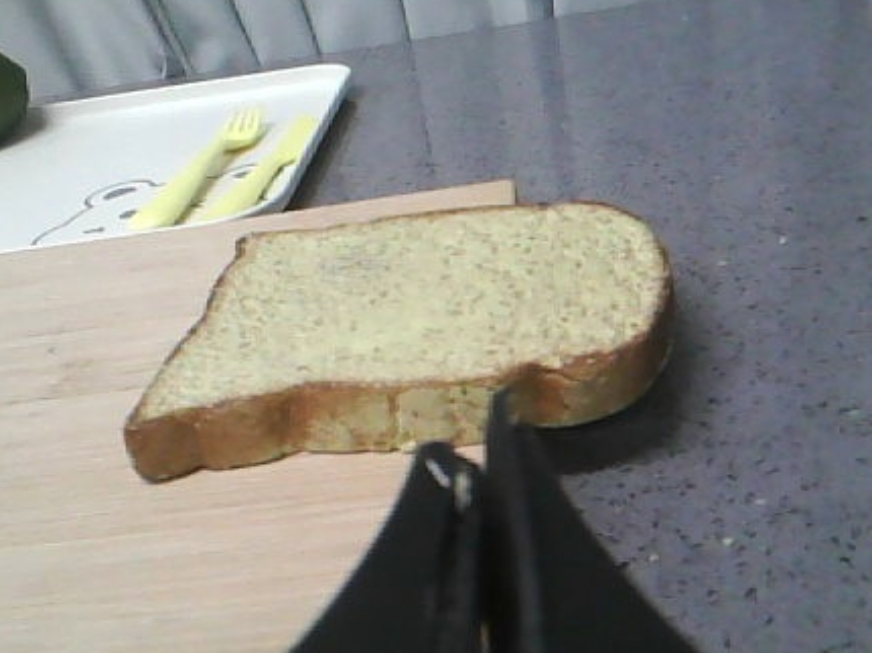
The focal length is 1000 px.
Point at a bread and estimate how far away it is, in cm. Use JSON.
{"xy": [428, 313], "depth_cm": 28.0}
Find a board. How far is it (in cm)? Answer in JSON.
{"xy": [3, 487], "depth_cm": 27.0}
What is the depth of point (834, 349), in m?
0.290
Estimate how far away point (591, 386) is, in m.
0.246
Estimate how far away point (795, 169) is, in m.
0.415
